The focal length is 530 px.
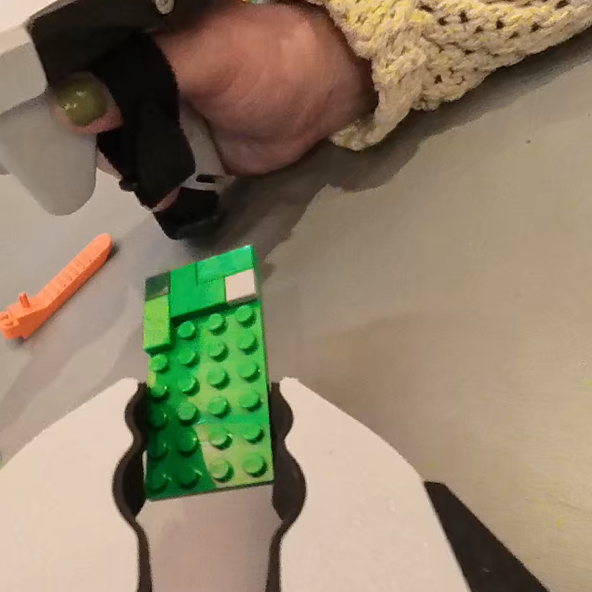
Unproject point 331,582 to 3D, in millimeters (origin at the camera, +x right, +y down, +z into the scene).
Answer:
(5, 40, 70)

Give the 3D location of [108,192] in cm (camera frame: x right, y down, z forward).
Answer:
(-11.1, -5.7, 31.9)

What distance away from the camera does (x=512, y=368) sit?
0.164 m

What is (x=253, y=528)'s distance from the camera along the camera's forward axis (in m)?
0.151

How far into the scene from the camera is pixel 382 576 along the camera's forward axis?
7.2 cm

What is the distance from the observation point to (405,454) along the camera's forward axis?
155 millimetres

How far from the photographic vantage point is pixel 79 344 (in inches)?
9.38

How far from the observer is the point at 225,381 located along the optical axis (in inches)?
5.04

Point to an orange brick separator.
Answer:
[53, 288]

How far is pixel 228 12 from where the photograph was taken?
0.200m

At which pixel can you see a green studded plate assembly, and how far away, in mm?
[206, 387], 129 mm

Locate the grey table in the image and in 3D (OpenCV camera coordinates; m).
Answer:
[531, 407], at (0.062, 0.033, 0.154)

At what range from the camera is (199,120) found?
0.222m
